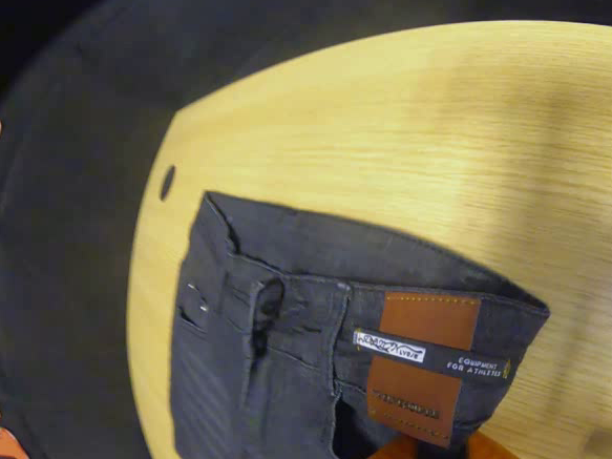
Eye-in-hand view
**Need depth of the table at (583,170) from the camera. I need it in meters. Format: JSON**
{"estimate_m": 0.103}

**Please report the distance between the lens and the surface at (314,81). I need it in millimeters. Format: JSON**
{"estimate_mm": 261}

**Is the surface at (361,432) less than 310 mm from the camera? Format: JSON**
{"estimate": true}

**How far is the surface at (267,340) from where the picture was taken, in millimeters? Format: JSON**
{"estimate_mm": 193}

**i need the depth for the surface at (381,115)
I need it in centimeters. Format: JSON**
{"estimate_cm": 19.3}

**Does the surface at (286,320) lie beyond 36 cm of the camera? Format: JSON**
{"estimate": false}

